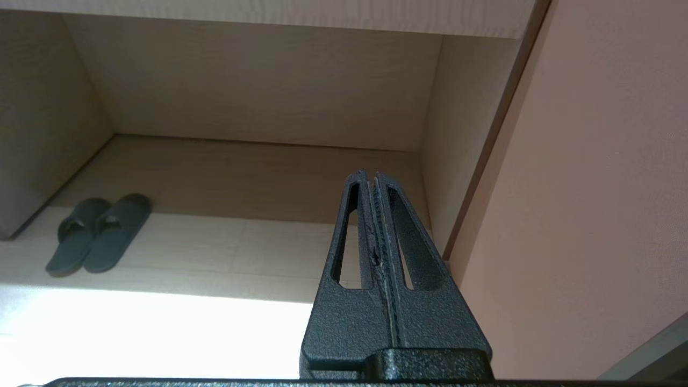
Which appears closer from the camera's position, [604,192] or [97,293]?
[604,192]

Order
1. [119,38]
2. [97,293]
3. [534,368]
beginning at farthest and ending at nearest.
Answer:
[119,38] → [97,293] → [534,368]

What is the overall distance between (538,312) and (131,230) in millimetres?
992

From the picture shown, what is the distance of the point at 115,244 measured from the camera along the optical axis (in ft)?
3.06

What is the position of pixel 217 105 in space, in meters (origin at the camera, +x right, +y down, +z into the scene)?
(-0.448, -0.309, 1.212)

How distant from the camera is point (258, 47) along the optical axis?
1.07 meters

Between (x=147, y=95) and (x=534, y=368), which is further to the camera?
(x=147, y=95)

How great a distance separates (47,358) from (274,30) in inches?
37.87

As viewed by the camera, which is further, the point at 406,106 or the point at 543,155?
the point at 406,106

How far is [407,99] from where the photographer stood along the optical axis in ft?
3.81

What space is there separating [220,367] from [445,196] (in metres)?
0.65

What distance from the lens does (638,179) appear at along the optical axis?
0.33 meters

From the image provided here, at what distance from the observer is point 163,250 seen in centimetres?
94.2

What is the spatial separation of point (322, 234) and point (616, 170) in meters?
0.75

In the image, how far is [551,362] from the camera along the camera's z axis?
0.44 m

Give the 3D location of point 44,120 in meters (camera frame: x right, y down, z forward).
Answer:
(-0.879, -0.215, 1.010)

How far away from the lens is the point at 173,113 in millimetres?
1240

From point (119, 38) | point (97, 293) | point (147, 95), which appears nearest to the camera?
point (97, 293)

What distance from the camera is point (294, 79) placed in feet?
3.73

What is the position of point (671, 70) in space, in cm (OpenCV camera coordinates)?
(28.7, -10.9, 30.7)

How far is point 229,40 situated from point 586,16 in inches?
37.45

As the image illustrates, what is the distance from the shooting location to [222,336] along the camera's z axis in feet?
2.56

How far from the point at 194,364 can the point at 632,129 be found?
2.754ft
